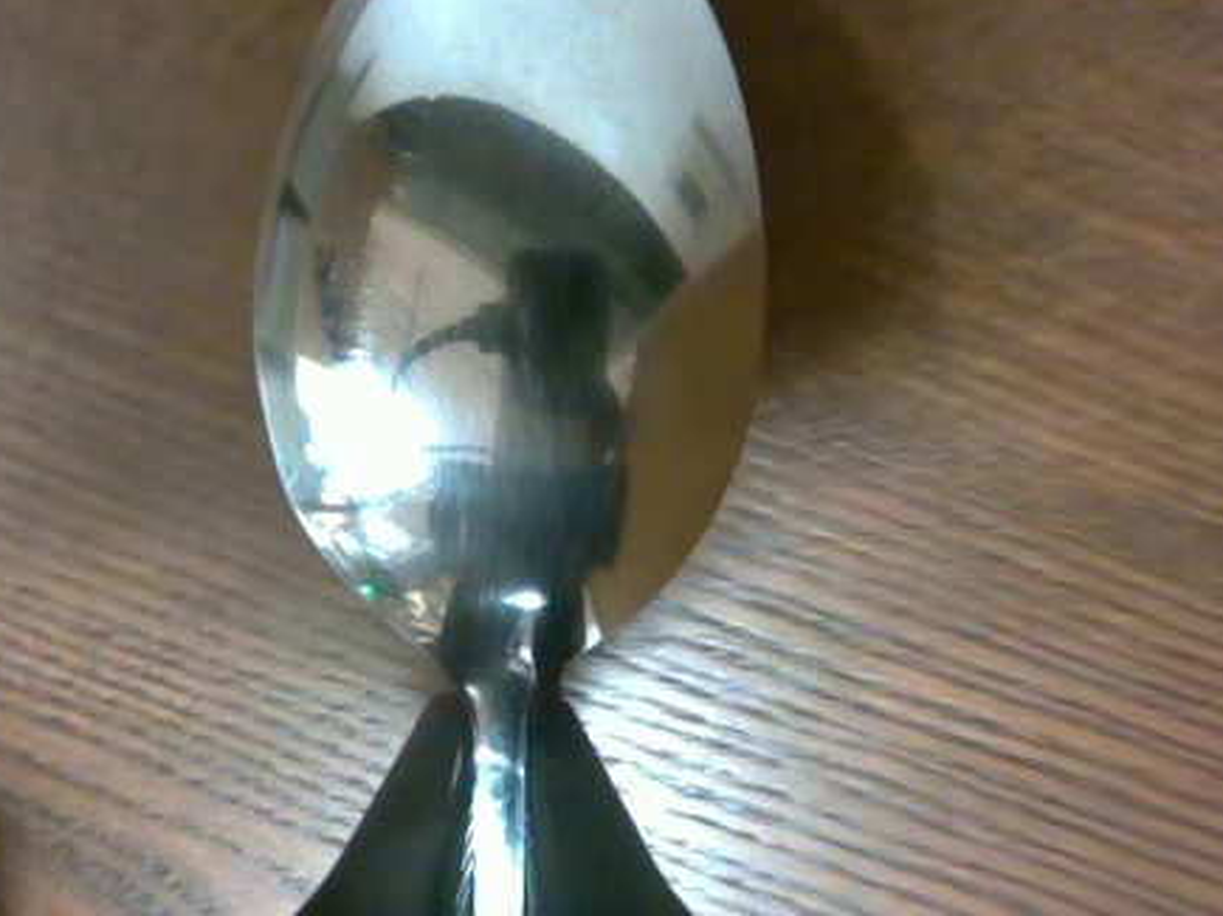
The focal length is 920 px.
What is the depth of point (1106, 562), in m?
0.094
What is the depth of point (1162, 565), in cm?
9.4
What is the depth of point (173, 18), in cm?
8.1
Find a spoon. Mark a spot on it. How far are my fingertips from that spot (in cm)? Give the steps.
Where the fingertips would meet: at (491, 741), depth ≈ 9.5 cm
Spoon: at (511, 257), depth ≈ 7.5 cm
Forward = object depth - fingertip depth = 7.5 - 9.5 = -2.0 cm
Right of the fingertips ≈ 0.2 cm
Down from the fingertips ≈ -4.7 cm
Total distance = √(forward² + right² + down²) = √((-2.0)² + 0.2² + (-4.7)²) = 5.1 cm
